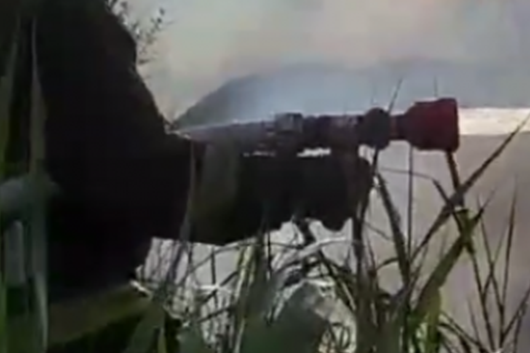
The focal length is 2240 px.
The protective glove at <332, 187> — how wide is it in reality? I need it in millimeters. 119 millimeters
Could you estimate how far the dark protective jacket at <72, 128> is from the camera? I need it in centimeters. 395.9 centimeters
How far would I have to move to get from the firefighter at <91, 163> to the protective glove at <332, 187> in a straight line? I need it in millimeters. 501 millimeters
